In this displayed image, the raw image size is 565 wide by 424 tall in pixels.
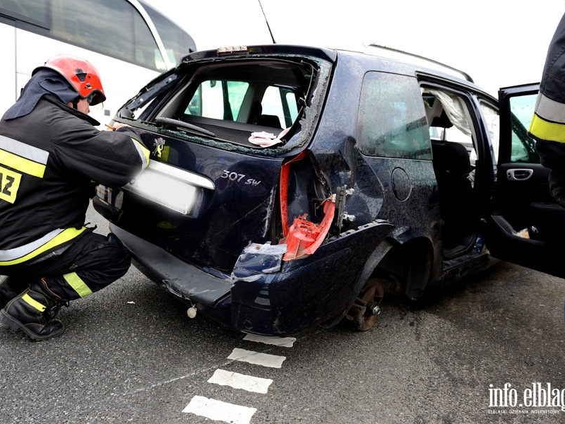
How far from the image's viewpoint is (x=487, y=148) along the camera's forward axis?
3.28 metres

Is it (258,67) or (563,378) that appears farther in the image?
(258,67)

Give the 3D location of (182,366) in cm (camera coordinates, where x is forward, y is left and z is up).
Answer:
(216, 50, -77)

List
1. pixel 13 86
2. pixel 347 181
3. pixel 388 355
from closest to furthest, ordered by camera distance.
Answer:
pixel 347 181 → pixel 388 355 → pixel 13 86

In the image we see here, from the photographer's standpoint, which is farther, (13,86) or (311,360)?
(13,86)

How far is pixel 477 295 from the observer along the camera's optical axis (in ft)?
11.4

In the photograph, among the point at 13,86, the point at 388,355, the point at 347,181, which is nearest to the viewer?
the point at 347,181

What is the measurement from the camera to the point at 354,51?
2.30 metres

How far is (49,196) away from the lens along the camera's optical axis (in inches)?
86.3

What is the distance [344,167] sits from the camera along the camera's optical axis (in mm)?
2041

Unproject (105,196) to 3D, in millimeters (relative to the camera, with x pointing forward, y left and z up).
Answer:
(2643, 1080, 97)

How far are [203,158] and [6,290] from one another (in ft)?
4.47

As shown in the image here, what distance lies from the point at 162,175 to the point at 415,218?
4.58 feet

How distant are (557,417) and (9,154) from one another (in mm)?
2963

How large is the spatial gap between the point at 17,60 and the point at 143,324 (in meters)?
3.90

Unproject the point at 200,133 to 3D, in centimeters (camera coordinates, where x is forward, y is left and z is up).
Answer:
(221, 42, 40)

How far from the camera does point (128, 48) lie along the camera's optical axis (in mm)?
6484

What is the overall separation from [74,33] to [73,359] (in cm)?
475

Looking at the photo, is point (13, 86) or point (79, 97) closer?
point (79, 97)

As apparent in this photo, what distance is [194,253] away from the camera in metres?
2.18

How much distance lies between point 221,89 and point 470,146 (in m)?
3.32

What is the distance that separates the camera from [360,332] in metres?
2.65

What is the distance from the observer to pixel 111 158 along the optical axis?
7.02 ft
